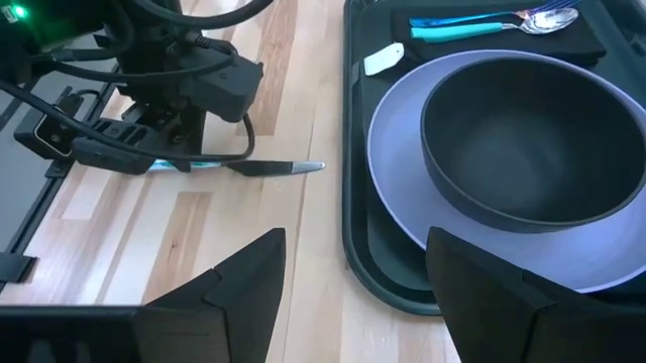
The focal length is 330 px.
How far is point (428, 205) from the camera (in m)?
0.30
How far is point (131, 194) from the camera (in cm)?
34.6
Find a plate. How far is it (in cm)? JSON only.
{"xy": [588, 256], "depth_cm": 25.4}
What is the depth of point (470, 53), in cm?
35.0
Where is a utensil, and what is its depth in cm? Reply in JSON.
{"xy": [546, 21], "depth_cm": 40.4}
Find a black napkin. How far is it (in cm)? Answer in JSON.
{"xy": [570, 44], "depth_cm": 39.0}
